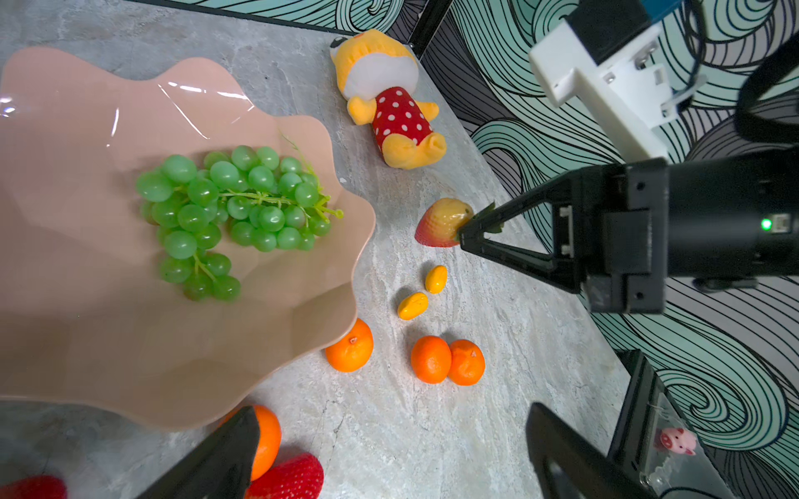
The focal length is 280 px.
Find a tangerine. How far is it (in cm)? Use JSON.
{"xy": [431, 356], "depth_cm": 26.4}
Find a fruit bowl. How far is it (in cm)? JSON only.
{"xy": [106, 342], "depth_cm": 16.2}
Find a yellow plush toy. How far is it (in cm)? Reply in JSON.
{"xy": [375, 65], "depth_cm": 34.9}
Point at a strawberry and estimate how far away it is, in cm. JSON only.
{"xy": [295, 479], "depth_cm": 18.4}
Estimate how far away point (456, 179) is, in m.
0.46
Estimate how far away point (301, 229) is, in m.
0.24
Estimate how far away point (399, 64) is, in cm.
36.0
